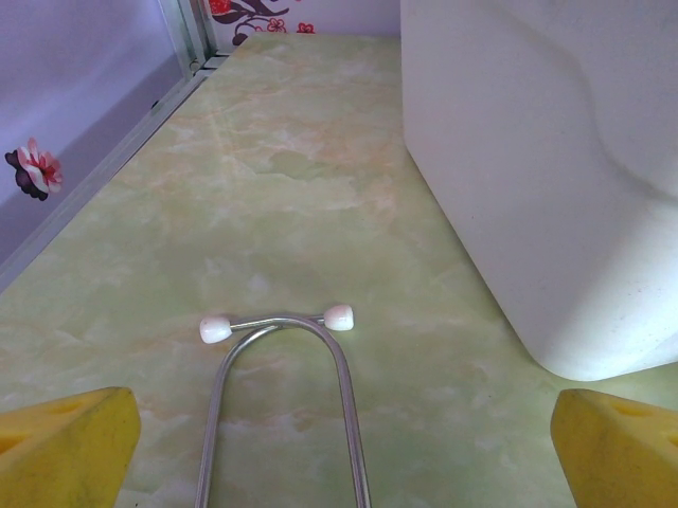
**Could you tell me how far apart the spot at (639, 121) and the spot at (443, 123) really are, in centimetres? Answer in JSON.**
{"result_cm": 11.6}

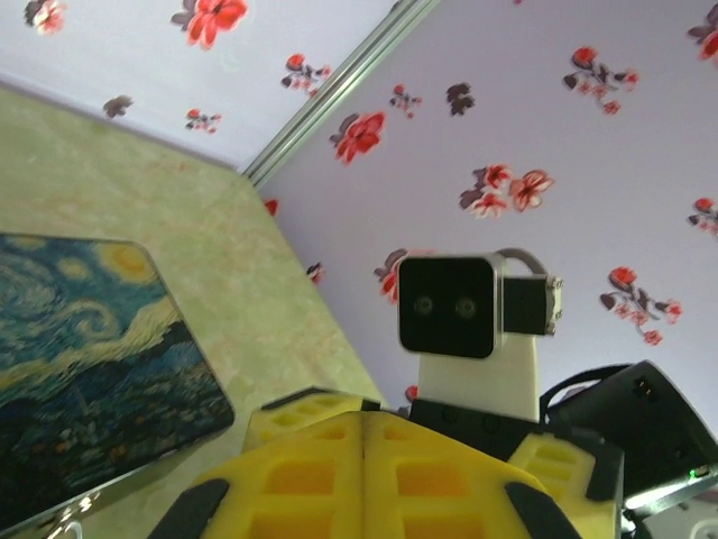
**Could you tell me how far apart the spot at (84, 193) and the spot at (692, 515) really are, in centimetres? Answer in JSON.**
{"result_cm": 60.3}

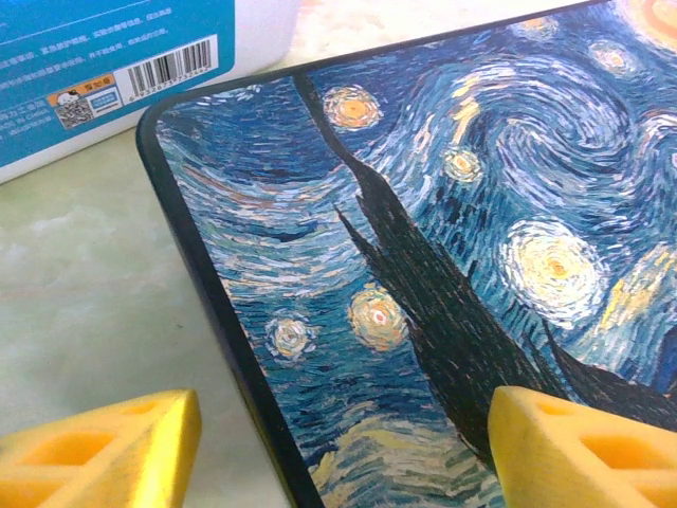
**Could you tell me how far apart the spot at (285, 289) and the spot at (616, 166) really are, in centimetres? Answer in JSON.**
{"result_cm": 11.5}

